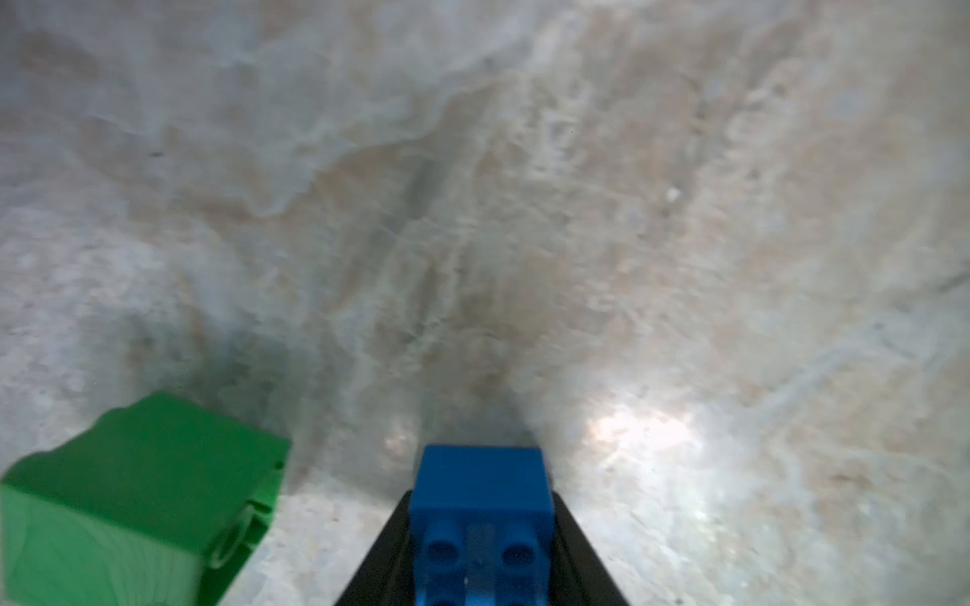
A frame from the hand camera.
[request] Does the end effector need a leftward or rightward shift to align with the green brick at x=141, y=497?
A) left B) right
[reply] A) left
[request] In the eye-in-hand camera, how far vertically is the green brick at x=141, y=497 from the gripper's approach line?
A) 2.3 centimetres down B) 2.3 centimetres up
[reply] B) 2.3 centimetres up
[request] how far is the hand from the blue brick at x=481, y=504 at the finger tips
A) 2.4 centimetres B) 3.6 centimetres
[reply] A) 2.4 centimetres
